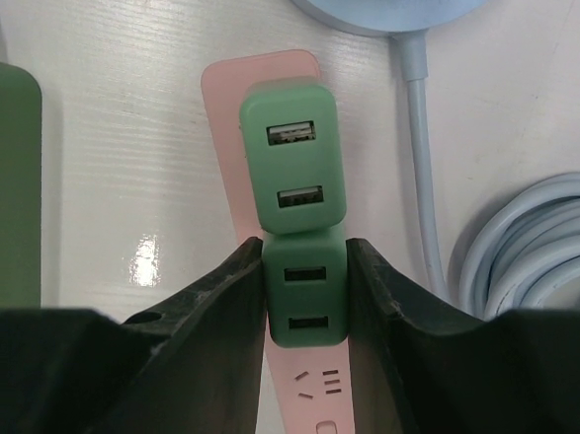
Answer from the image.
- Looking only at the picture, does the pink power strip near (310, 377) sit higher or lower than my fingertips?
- Lower.
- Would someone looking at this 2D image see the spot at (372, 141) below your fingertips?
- No.
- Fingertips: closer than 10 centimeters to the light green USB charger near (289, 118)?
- Yes.
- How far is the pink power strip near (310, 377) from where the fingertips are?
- Approximately 8.4 centimeters.
